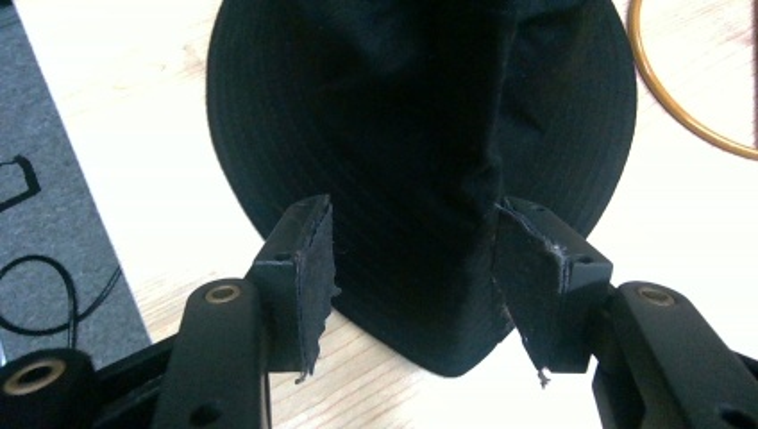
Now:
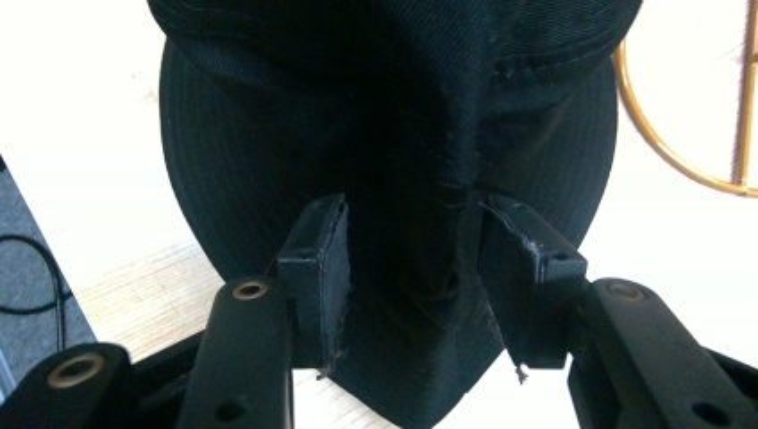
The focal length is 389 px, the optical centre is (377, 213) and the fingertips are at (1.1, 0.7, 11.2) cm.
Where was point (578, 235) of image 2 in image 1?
[599, 205]
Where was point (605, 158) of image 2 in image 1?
[624, 129]
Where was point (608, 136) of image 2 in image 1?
[628, 108]
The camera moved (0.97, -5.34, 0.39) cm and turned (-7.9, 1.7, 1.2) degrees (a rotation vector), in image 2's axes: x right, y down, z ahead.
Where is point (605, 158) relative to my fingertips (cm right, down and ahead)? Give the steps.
In image 1: (624, 129)
Lens distortion: small
Without the rotation = (624, 129) rotated by (7.9, -1.7, -1.2) degrees = (615, 68)
Shift in y = 68 - 158 = -90 px
Pixels from centre = 68 - 213 = -145 px
Depth = (focal length * move down - pixels from centre * move ahead) / shift = (389 * (-5.34) - (-145) * 0.39) / (-90) = (-2077.26 - (-56.55)) / (-90) = -2020.71 / (-90) = 22.5 cm
Right of the camera ~ 13.4 cm
Down from the camera ~ -3.2 cm
Offset = (right, down, depth) - fingertips = (13.4, -3.2, 22.5) - (1.1, 0.7, 11.2) = (12.3, -3.9, 11.3) cm
Would the fingertips close on that exact spot? no
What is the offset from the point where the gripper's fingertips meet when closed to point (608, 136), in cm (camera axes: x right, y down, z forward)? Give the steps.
In image 1: (628, 108)
Lens distortion: small
Without the rotation = (628, 108) rotated by (7.9, -1.7, -1.2) degrees = (621, 45)
Shift in y = 45 - 136 = -91 px
Pixels from centre = 45 - 213 = -168 px
Depth = (focal length * move down - pixels from centre * move ahead) / shift = (389 * (-5.34) - (-168) * 0.39) / (-91) = (-2077.26 - (-65.52)) / (-91) = -2011.74 / (-91) = 22.1 cm
Right of the camera ~ 13.3 cm
Down from the camera ~ -4.4 cm
Offset = (right, down, depth) - fingertips = (13.3, -4.4, 22.1) - (1.1, 0.7, 11.2) = (12.2, -5.1, 10.9) cm
Would the fingertips close on that exact spot? no
